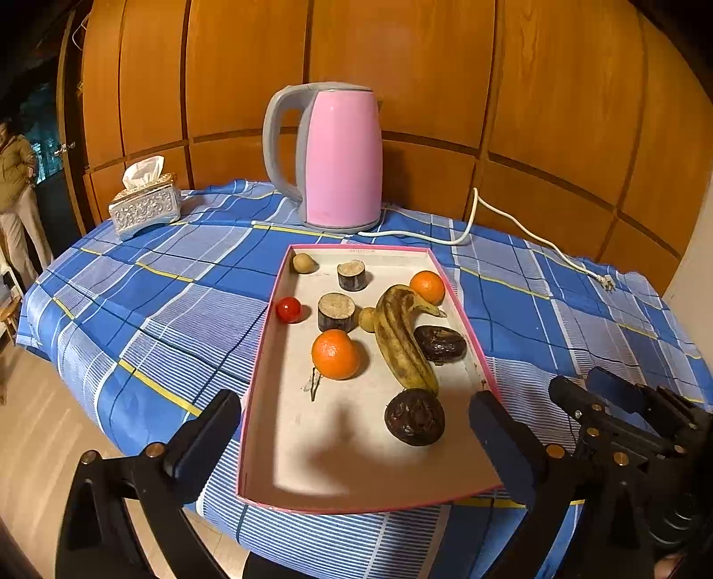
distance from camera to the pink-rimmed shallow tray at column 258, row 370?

202 mm

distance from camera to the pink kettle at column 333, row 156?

351 mm

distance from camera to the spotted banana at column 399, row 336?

219 mm

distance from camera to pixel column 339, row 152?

348 mm

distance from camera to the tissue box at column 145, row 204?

427 mm

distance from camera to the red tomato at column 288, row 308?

265 mm

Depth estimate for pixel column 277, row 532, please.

135 mm

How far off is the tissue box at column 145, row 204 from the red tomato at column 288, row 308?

473 mm

